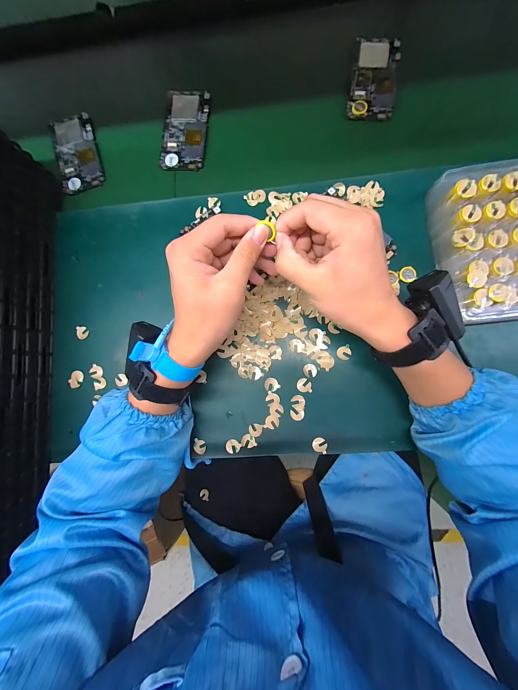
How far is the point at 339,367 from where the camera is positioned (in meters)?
0.312

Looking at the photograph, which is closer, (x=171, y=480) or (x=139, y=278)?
(x=171, y=480)

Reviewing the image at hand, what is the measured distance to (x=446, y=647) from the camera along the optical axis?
0.613 ft

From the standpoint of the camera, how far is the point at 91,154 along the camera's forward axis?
351 millimetres

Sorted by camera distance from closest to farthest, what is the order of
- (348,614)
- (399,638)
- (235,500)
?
1. (399,638)
2. (348,614)
3. (235,500)

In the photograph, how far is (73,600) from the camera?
0.198m

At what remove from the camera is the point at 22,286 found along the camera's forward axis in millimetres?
298

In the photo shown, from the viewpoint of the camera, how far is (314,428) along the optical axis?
30.7 cm

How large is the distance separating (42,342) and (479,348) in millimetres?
553

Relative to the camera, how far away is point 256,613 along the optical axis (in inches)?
8.78

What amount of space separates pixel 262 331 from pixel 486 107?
1.669 ft

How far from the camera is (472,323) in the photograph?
0.896 ft

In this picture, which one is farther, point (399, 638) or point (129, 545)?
point (129, 545)

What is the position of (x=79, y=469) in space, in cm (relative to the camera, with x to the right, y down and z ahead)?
(-18.4, 12.7, 25.2)

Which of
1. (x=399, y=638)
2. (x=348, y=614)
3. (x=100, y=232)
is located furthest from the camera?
(x=100, y=232)

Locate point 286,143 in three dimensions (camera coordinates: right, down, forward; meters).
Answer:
(0.063, -0.459, 0.561)

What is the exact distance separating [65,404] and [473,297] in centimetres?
52.5

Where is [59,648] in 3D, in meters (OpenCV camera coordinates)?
(-0.144, 0.219, 0.177)

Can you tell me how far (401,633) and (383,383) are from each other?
0.733 ft

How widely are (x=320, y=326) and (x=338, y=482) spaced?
0.329m

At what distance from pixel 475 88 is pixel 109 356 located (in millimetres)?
702

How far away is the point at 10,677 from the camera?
6.25 inches

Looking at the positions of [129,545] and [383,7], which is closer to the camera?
[129,545]
